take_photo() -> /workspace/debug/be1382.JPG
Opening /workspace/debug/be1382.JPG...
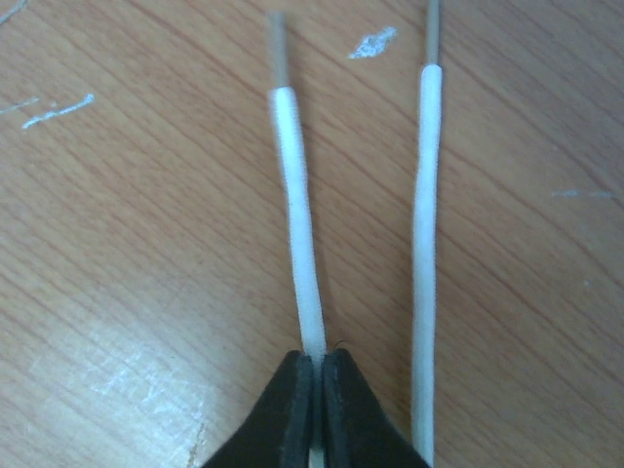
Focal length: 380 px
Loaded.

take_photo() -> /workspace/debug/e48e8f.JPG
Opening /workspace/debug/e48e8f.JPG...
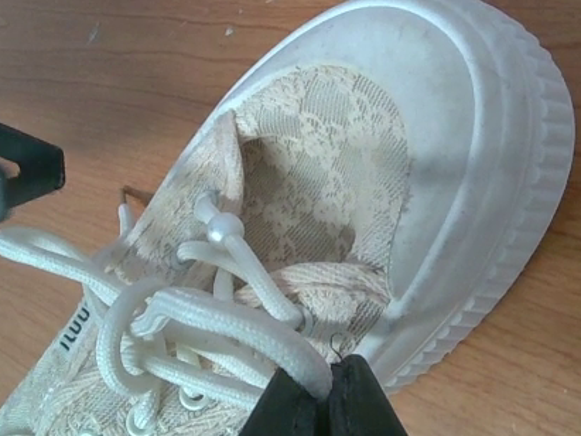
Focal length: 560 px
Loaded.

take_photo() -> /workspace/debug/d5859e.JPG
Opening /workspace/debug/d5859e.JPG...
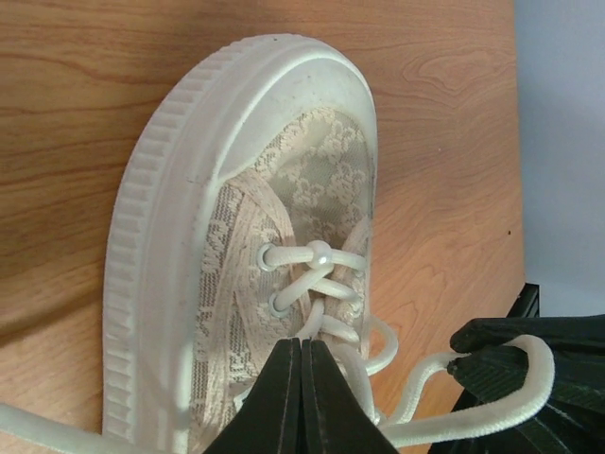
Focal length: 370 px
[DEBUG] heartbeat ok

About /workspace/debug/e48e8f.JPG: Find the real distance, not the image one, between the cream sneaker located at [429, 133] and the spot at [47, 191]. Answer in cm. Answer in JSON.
{"value_cm": 14.5}
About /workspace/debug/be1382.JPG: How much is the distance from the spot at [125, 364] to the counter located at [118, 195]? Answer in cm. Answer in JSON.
{"value_cm": 4.4}
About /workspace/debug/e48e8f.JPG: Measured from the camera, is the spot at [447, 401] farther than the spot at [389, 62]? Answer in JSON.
{"value": true}
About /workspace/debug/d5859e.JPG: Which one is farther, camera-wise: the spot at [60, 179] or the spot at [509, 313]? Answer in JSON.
{"value": "spot at [509, 313]"}
